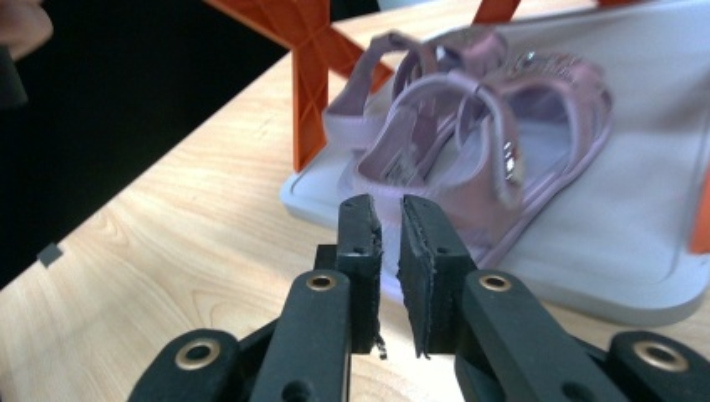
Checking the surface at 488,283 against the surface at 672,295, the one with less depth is the surface at 488,283.
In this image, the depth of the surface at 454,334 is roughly 3.0 in.
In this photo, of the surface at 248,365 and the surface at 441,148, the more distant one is the surface at 441,148.
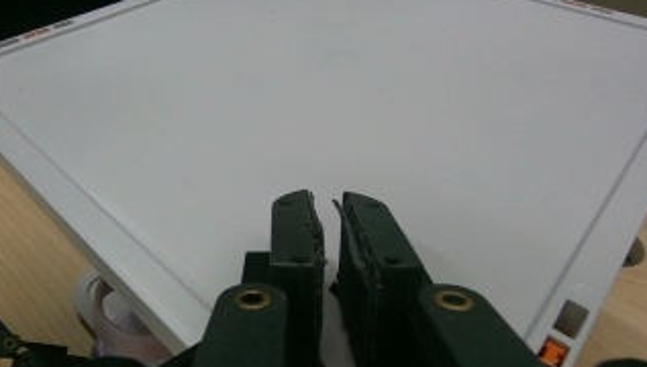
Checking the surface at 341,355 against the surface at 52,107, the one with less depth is the surface at 341,355.
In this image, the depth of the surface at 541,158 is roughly 6.1 in.
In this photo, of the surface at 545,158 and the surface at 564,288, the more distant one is the surface at 545,158.
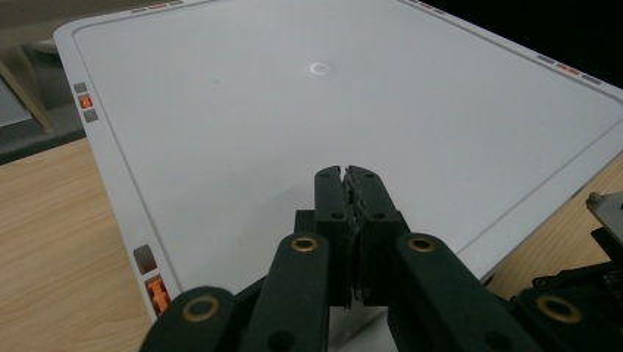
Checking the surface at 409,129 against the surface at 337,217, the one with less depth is the surface at 337,217.
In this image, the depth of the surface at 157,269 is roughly 3.7 in.
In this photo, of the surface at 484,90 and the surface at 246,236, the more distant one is the surface at 484,90.
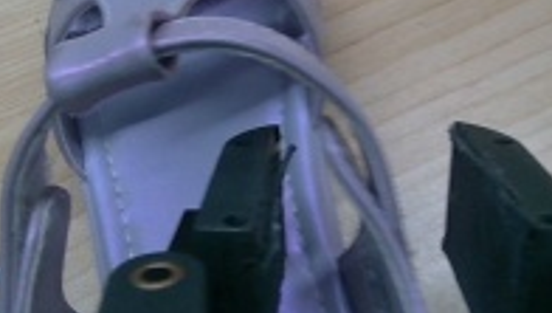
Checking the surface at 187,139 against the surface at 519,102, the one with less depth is the surface at 187,139.
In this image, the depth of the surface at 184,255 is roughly 2.8 in.
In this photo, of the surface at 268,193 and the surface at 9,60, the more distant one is the surface at 9,60.
